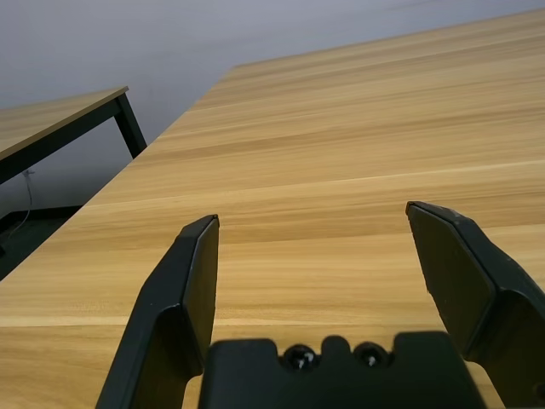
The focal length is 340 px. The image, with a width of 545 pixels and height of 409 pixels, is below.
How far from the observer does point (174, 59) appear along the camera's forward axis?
3.667 feet

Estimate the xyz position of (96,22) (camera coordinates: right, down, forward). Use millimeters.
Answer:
(-582, -606, 1099)

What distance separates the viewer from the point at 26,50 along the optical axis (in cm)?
119.8

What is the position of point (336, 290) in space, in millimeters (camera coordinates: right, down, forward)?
(36, 47, 186)

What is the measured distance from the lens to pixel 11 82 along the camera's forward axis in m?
1.28

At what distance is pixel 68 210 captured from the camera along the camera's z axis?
1.65m

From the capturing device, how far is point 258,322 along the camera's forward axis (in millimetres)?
178

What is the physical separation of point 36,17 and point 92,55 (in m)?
0.20

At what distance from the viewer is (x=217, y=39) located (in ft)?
3.44

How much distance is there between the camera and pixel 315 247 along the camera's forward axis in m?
0.22

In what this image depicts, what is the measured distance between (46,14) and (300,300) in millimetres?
1394

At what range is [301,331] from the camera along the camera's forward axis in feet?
0.55

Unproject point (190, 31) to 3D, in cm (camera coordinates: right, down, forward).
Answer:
(-26.0, -55.0, 105.4)

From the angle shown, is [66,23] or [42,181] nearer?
[66,23]

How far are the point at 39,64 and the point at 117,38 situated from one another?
13.94 inches

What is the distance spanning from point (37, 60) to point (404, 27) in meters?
1.26

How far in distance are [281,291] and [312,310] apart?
0.02 metres

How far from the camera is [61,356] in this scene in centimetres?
18.5

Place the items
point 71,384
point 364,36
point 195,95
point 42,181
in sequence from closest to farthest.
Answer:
point 71,384 → point 364,36 → point 195,95 → point 42,181

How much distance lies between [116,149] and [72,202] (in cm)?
43.3

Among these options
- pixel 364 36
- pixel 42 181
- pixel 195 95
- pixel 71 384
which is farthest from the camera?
pixel 42 181

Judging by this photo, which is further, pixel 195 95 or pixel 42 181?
pixel 42 181
